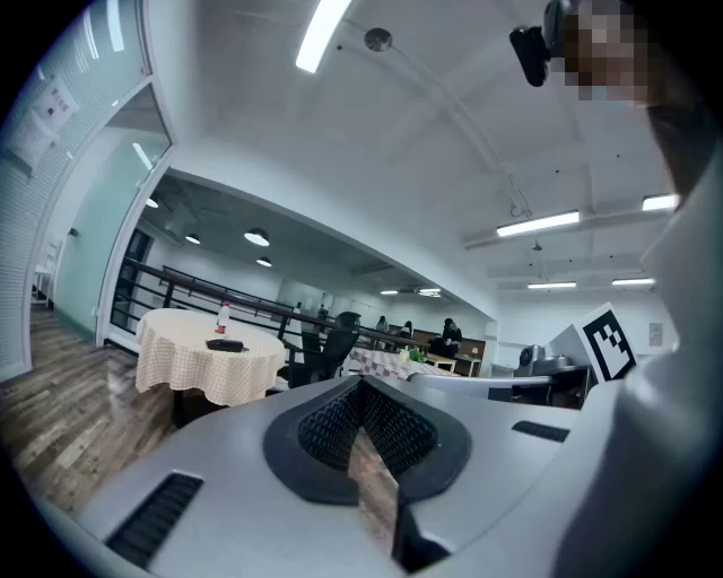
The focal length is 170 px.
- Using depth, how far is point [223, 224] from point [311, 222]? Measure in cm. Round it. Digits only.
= 459
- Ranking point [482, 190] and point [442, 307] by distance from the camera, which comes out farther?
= point [442, 307]
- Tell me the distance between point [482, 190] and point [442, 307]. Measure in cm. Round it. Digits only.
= 492
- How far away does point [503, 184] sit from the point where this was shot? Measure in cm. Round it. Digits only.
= 201
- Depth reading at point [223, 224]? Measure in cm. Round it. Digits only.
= 438
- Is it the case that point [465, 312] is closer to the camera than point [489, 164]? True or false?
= false
